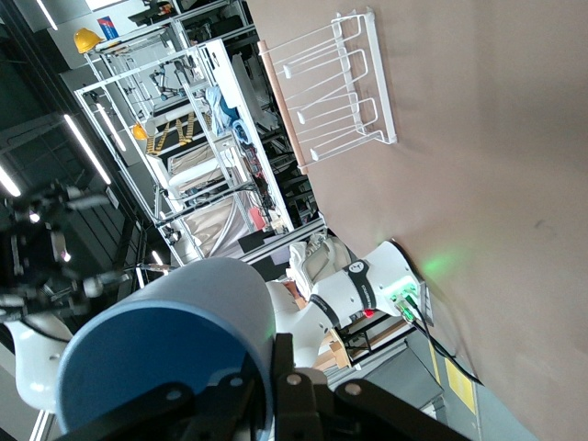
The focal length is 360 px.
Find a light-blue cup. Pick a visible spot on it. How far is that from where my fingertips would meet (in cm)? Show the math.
Where the fingertips would meet: pixel (272, 351), depth ~ 16.4 cm
Light-blue cup: pixel (188, 328), depth ~ 20.8 cm
Forward = object depth - fingertip depth = 20.8 - 16.4 = 4.4 cm
Right of the fingertips ~ -5.2 cm
Down from the fingertips ~ 0.3 cm
Straight-line distance = sqrt(forward**2 + right**2 + down**2) = sqrt(4.4**2 + (-5.2)**2 + 0.3**2) = 6.8 cm
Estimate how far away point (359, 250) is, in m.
1.358
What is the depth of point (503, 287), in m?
0.598
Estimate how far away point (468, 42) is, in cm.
44.5
